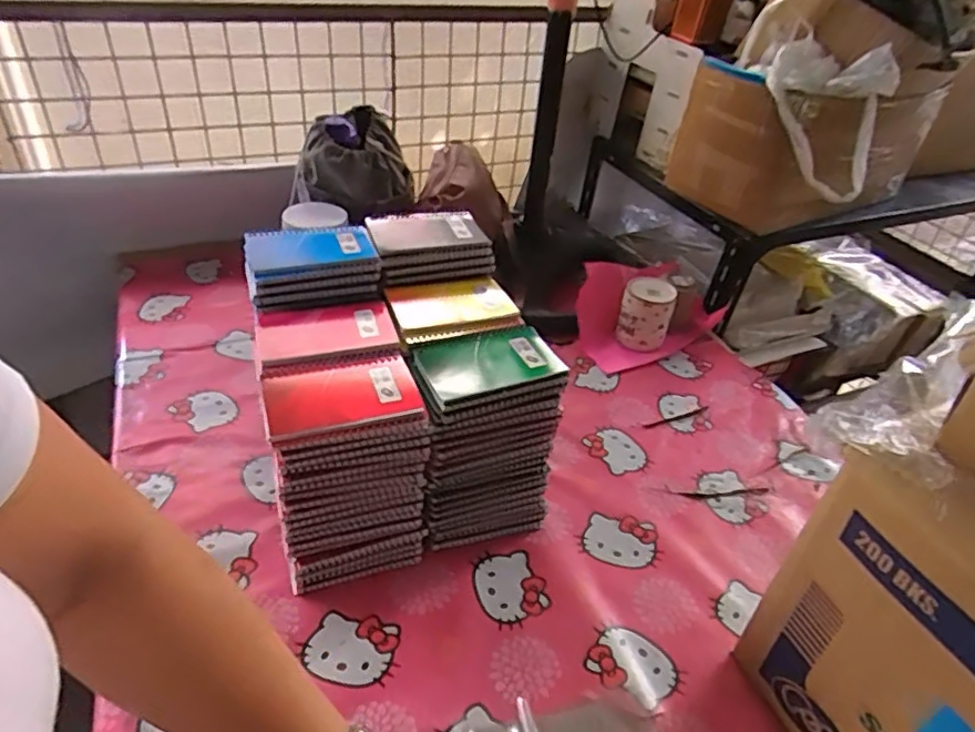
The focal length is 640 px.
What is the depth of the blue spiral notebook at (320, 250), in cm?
71.5
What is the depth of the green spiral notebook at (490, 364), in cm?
63.7
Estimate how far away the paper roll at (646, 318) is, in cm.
104.8
